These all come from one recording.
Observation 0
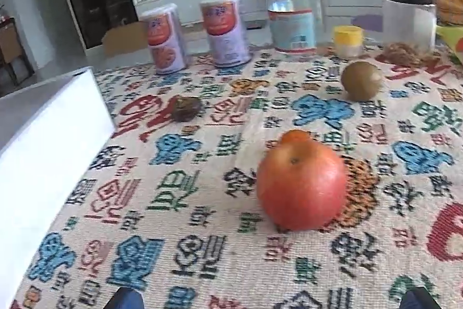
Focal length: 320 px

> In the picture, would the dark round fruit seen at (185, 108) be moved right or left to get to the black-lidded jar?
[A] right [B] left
[A] right
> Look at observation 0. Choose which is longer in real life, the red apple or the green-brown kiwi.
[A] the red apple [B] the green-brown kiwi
[A] the red apple
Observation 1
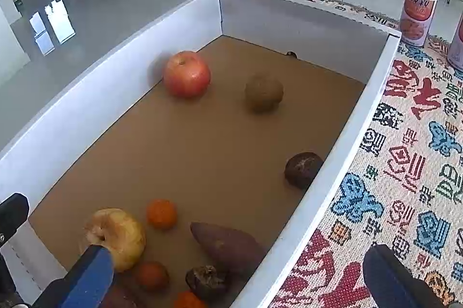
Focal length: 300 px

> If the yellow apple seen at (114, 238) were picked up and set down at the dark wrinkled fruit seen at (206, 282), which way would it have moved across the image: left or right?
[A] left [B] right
[B] right
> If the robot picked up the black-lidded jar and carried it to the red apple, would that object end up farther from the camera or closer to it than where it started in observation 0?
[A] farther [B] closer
[B] closer
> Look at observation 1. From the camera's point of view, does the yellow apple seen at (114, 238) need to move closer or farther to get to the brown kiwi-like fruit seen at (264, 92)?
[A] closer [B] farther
[B] farther
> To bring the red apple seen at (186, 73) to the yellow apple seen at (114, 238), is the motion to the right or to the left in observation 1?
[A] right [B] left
[B] left
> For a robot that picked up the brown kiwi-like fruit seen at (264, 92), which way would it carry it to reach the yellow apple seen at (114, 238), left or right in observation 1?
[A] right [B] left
[B] left
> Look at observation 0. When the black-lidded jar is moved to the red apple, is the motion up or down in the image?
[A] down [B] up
[A] down
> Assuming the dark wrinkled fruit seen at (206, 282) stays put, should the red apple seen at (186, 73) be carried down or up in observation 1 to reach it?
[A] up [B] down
[B] down
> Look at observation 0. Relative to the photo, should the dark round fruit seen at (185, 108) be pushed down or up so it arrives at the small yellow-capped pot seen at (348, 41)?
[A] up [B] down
[A] up
